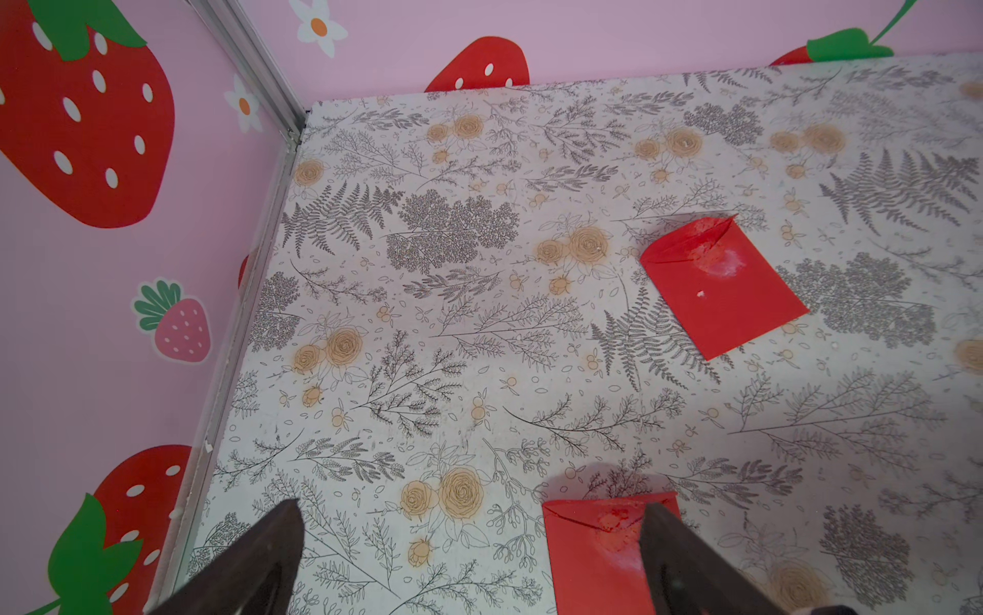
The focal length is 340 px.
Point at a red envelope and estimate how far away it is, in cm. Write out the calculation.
Location: (728, 298)
Edge pixels: (675, 315), (762, 256)
Span in pixels = √((762 − 675)² + (315 − 256)²) = 105 px
Physical span ≈ 10.1 cm
Depth = focal length × physical span ÷ span in pixels = 340 × 10.1 ÷ 105 = 32.7 cm
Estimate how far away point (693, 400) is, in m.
0.29
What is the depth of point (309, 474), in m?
0.31
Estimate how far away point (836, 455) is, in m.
0.27
